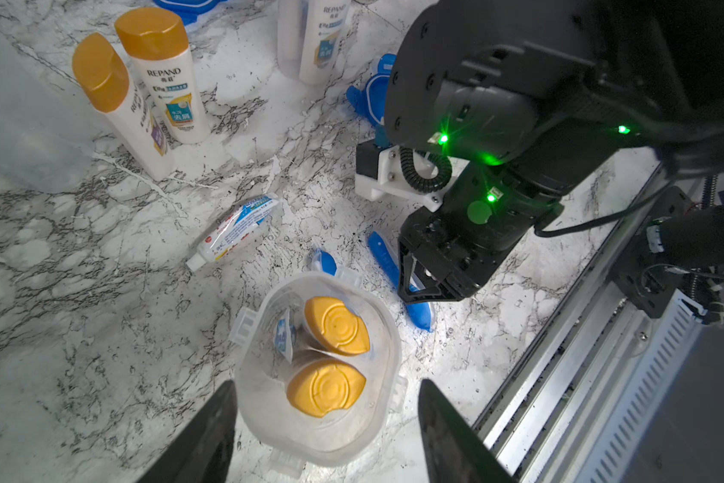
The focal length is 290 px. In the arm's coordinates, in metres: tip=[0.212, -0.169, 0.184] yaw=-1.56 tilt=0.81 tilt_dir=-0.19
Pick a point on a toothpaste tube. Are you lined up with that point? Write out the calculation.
Toothpaste tube: at (242, 221)
Where the gripper would land if lowered straight down: (299, 372)
Offset right in the picture ≈ -0.042 m
Offset up in the picture ≈ 0.109 m
Picture right, in the arm's axes = (cos(yaw), sin(yaw)) = (cos(-1.56), sin(-1.56)) = (0.011, -1.000)
Picture up, in the arm's axes = (-sin(yaw), cos(yaw)) = (1.000, 0.011)
Move = offset right * picture right + offset up * picture up = -0.042 * (0.011, -1.000) + 0.109 * (1.000, 0.011) = (0.109, 0.043) m
Goal = tip + move = (0.212, -0.169) + (0.109, 0.043) = (0.321, -0.126) m
Distance to move = sqrt(0.109^2 + 0.043^2) = 0.117 m
Lined up (within 0.02 m)? 0.117 >= 0.02, so no
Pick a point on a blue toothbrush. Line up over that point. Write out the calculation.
Blue toothbrush: at (420, 312)
Where the gripper would land if lowered straight down: (299, 372)
Offset right in the picture ≈ 0.128 m
Offset up in the picture ≈ 0.036 m
Picture right, in the arm's axes = (cos(yaw), sin(yaw)) = (cos(-1.56), sin(-1.56)) = (0.011, -1.000)
Picture up, in the arm's axes = (-sin(yaw), cos(yaw)) = (1.000, 0.011)
Move = offset right * picture right + offset up * picture up = 0.128 * (0.011, -1.000) + 0.036 * (1.000, 0.011) = (0.037, -0.128) m
Goal = tip + move = (0.212, -0.169) + (0.037, -0.128) = (0.249, -0.297) m
Distance to move = sqrt(0.037^2 + (-0.128)^2) = 0.133 m
Lined up before the move (within 0.02 m)? 0.133 >= 0.02, so no
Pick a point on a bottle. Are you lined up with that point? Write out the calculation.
Bottle: at (151, 31)
Where the gripper would land if lowered straight down: (299, 372)
Offset right in the picture ≈ -0.102 m
Offset up in the picture ≈ 0.190 m
Picture right, in the arm's axes = (cos(yaw), sin(yaw)) = (cos(-1.56), sin(-1.56)) = (0.011, -1.000)
Picture up, in the arm's axes = (-sin(yaw), cos(yaw)) = (1.000, 0.011)
Move = offset right * picture right + offset up * picture up = -0.102 * (0.011, -1.000) + 0.190 * (1.000, 0.011) = (0.189, 0.104) m
Goal = tip + move = (0.212, -0.169) + (0.189, 0.104) = (0.401, -0.065) m
Distance to move = sqrt(0.189^2 + 0.104^2) = 0.216 m
Lined up (within 0.02 m)? 0.216 >= 0.02, so no
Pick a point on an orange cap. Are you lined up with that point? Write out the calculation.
Orange cap: at (100, 70)
Where the gripper would land if lowered straight down: (299, 372)
Offset right in the picture ≈ -0.124 m
Offset up in the picture ≈ 0.156 m
Picture right, in the arm's axes = (cos(yaw), sin(yaw)) = (cos(-1.56), sin(-1.56)) = (0.011, -1.000)
Picture up, in the arm's axes = (-sin(yaw), cos(yaw)) = (1.000, 0.011)
Move = offset right * picture right + offset up * picture up = -0.124 * (0.011, -1.000) + 0.156 * (1.000, 0.011) = (0.155, 0.126) m
Goal = tip + move = (0.212, -0.169) + (0.155, 0.126) = (0.367, -0.043) m
Distance to move = sqrt(0.155^2 + 0.126^2) = 0.200 m
Lined up (within 0.02 m)? 0.200 >= 0.02, so no
